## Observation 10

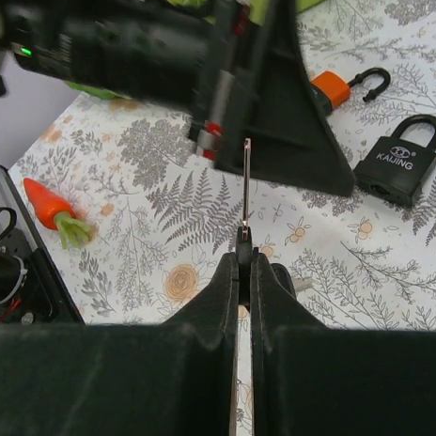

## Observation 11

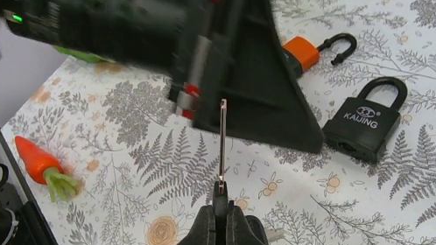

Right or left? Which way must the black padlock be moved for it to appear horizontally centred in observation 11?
left
